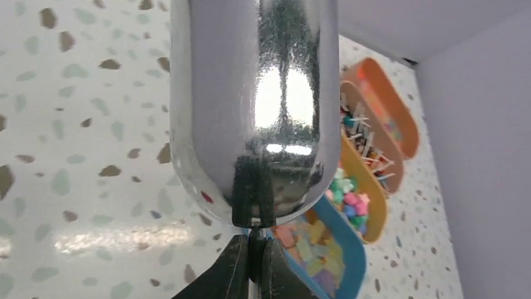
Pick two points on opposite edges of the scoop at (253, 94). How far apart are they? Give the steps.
True size ≈ 5.2 cm
Edge pixels: (171, 94), (338, 94)
Apparent size = 338 − 171 = 167 px
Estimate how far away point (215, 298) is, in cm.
8.3
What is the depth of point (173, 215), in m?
0.353
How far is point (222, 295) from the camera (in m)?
0.085
